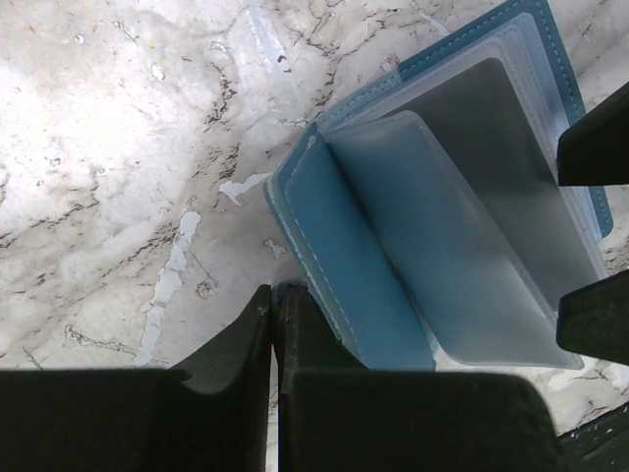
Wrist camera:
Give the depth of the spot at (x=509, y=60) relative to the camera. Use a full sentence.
The spot at (x=509, y=60) sits 112 millimetres from the camera.

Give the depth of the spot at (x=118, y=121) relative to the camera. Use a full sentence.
The spot at (x=118, y=121) sits 134 millimetres from the camera.

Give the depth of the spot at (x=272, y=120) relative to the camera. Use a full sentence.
The spot at (x=272, y=120) sits 144 millimetres from the camera.

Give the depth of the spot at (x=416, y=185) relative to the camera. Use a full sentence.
The spot at (x=416, y=185) sits 127 millimetres from the camera.

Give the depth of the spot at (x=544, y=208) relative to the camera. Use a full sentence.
The spot at (x=544, y=208) sits 126 millimetres from the camera.

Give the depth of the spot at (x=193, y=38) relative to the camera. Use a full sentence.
The spot at (x=193, y=38) sits 133 millimetres from the camera.

